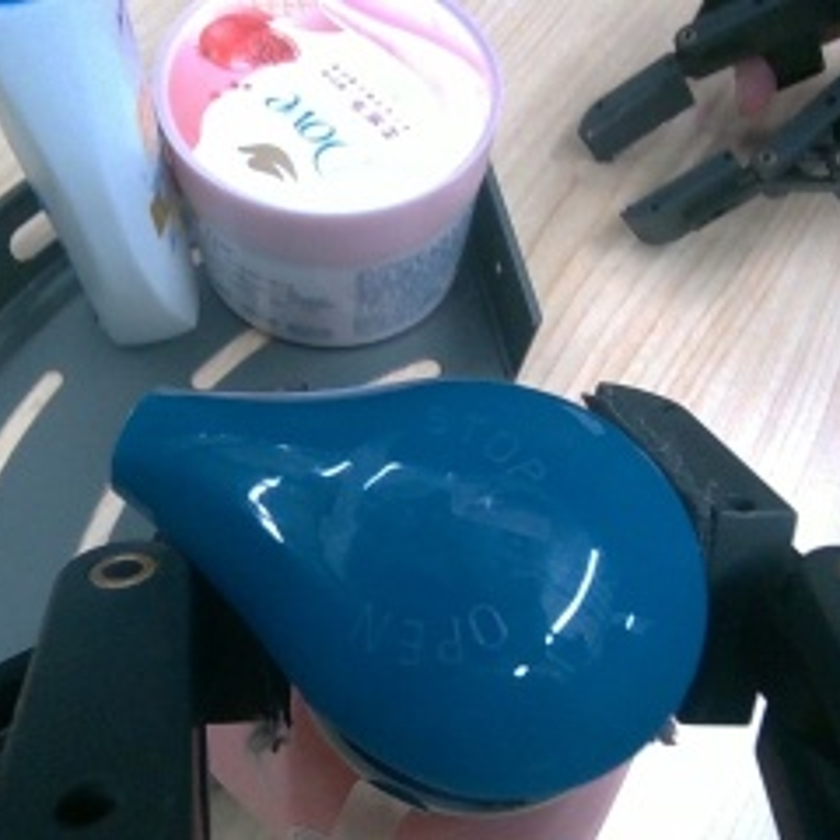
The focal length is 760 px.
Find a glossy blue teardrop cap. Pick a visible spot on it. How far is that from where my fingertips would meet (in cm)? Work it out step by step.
Where the fingertips would meet: pixel (446, 470), depth ≈ 11.4 cm
Glossy blue teardrop cap: pixel (435, 533), depth ≈ 7.2 cm
Forward = object depth - fingertip depth = 7.2 - 11.4 = -4.2 cm
Right of the fingertips ≈ -0.4 cm
Down from the fingertips ≈ 0.3 cm
Straight-line distance = √(forward² + right² + down²) = √((-4.2)² + (-0.4)² + 0.3²) = 4.2 cm
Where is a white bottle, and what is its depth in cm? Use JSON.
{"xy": [50, 47], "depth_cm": 13.9}
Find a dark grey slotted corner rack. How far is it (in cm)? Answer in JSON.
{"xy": [29, 337], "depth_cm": 25.0}
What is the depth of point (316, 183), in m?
0.194
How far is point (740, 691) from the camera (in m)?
0.082
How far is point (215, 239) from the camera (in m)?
0.218
